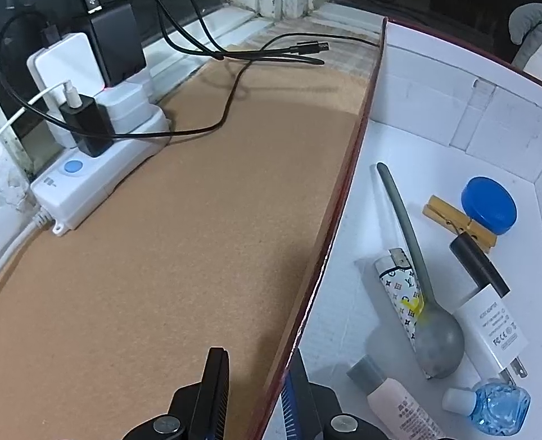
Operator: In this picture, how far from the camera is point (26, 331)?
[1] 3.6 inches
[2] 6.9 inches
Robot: 2
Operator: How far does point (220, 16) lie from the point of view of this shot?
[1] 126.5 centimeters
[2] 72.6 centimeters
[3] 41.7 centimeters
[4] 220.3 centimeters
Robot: 3
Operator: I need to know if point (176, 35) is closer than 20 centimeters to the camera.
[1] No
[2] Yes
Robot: 1
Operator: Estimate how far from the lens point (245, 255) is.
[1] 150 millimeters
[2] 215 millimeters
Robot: 2
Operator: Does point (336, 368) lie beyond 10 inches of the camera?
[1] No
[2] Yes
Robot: 1
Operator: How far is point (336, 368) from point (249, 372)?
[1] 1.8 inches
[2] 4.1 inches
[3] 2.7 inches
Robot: 1
